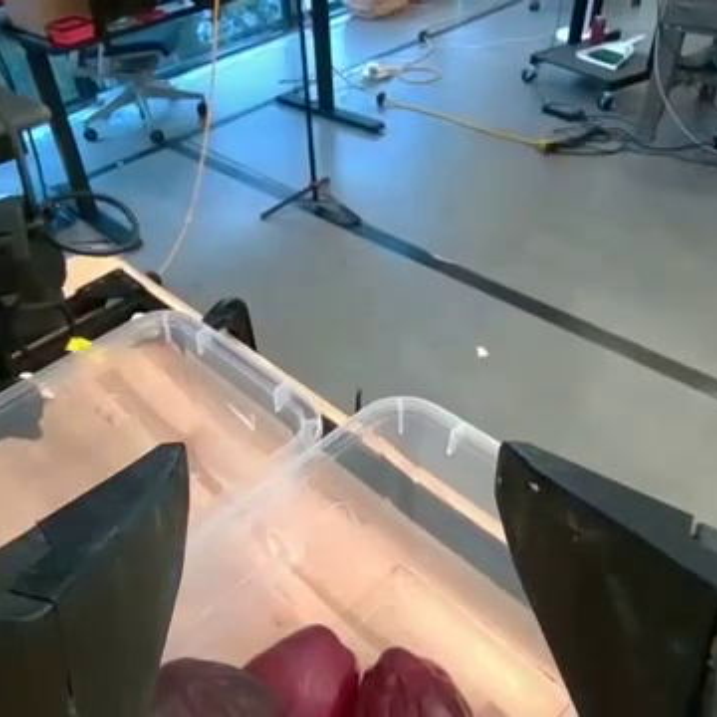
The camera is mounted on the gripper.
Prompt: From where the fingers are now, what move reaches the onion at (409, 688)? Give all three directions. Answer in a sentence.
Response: Measured from the fingertips in the gripper frame, the onion at (409, 688) lies 50 millimeters to the right, 234 millimeters down and 168 millimeters forward.

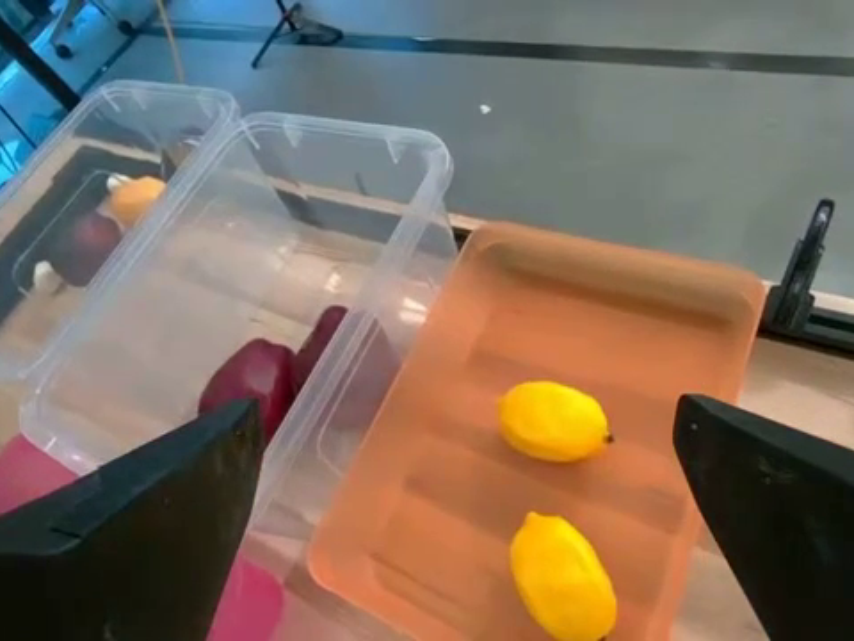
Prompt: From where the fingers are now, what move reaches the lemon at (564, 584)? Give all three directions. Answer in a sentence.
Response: Measured from the fingertips in the gripper frame, the lemon at (564, 584) lies 60 millimeters to the right, 178 millimeters down and 136 millimeters forward.

